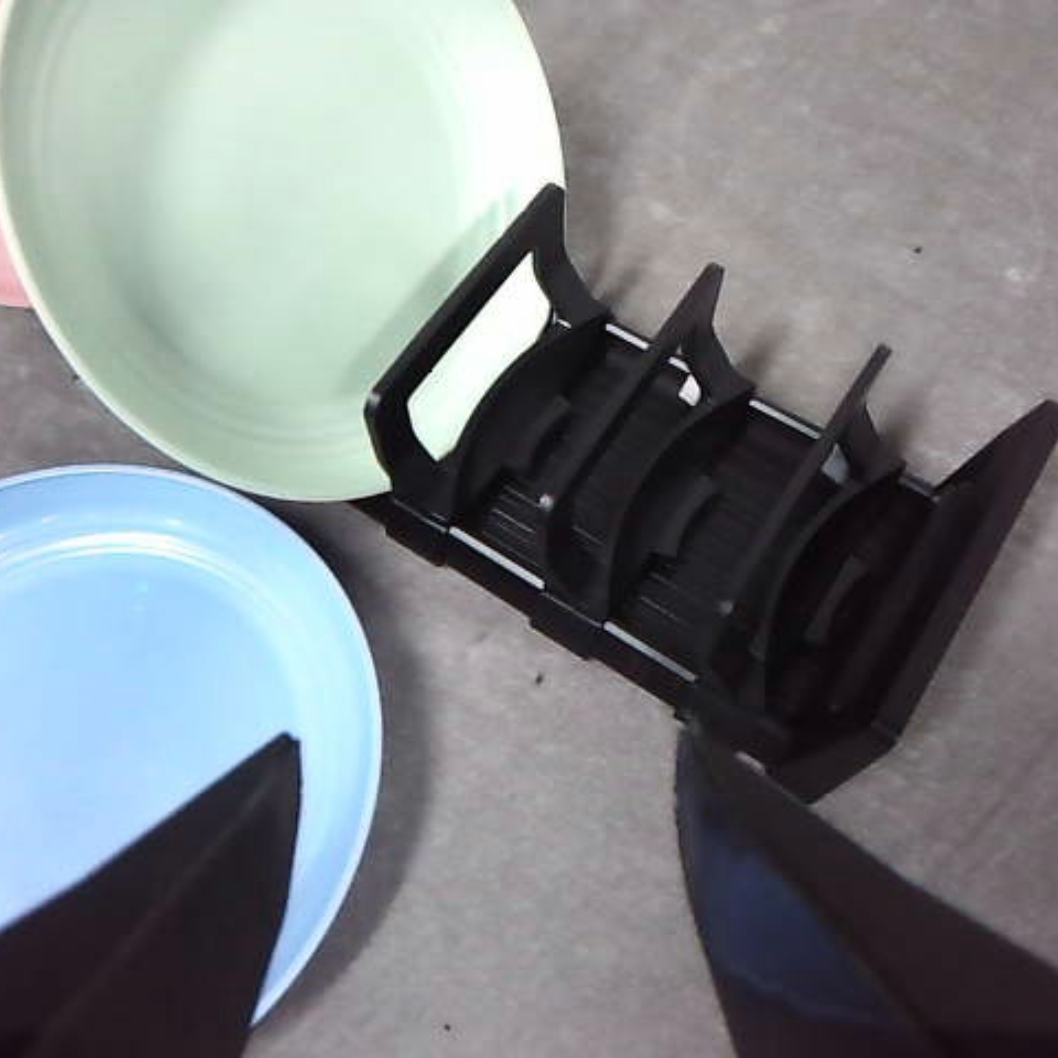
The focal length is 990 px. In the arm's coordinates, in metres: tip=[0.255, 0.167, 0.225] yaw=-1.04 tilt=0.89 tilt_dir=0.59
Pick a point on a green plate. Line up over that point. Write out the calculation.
Green plate: at (247, 188)
Spot straight below the gripper: (529, 960)
Gap right in the image ≈ -0.084 m
Gap up in the image ≈ 0.219 m
Image right, in the arm's axes = (cos(yaw), sin(yaw)) = (cos(-1.04), sin(-1.04)) = (0.506, -0.862)
Image up, in the arm's axes = (-sin(yaw), cos(yaw)) = (0.862, 0.506)
Move = gap right * image right + gap up * image up = -0.084 * (0.506, -0.862) + 0.219 * (0.862, 0.506) = (0.146, 0.183) m
Target = tip + move = (0.255, 0.167) + (0.146, 0.183) = (0.401, 0.350) m
Length of the move = sqrt(0.146^2 + 0.183^2) = 0.234 m
Already lined up (within 0.02 m)? 0.234 >= 0.02, so no
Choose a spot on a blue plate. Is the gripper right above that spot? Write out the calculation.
Blue plate: at (65, 649)
Spot straight below the gripper: (529, 960)
Gap right in the image ≈ -0.152 m
Gap up in the image ≈ 0.094 m
Image right, in the arm's axes = (cos(yaw), sin(yaw)) = (cos(-1.04), sin(-1.04)) = (0.506, -0.862)
Image up, in the arm's axes = (-sin(yaw), cos(yaw)) = (0.862, 0.506)
Move = gap right * image right + gap up * image up = -0.152 * (0.506, -0.862) + 0.094 * (0.862, 0.506) = (0.004, 0.179) m
Target = tip + move = (0.255, 0.167) + (0.004, 0.179) = (0.259, 0.346) m
Length of the move = sqrt(0.004^2 + 0.179^2) = 0.179 m
Lined up (within 0.02 m)? 0.179 >= 0.02, so no
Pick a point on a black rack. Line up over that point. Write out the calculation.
Black rack: at (697, 545)
Spot straight below the gripper: (529, 960)
Gap right in the image ≈ 0.062 m
Gap up in the image ≈ 0.131 m
Image right, in the arm's axes = (cos(yaw), sin(yaw)) = (cos(-1.04), sin(-1.04)) = (0.506, -0.862)
Image up, in the arm's axes = (-sin(yaw), cos(yaw)) = (0.862, 0.506)
Move = gap right * image right + gap up * image up = 0.062 * (0.506, -0.862) + 0.131 * (0.862, 0.506) = (0.144, 0.013) m
Target = tip + move = (0.255, 0.167) + (0.144, 0.013) = (0.399, 0.180) m
Length of the move = sqrt(0.144^2 + 0.013^2) = 0.145 m
Already lined up (within 0.02 m)? 0.145 >= 0.02, so no
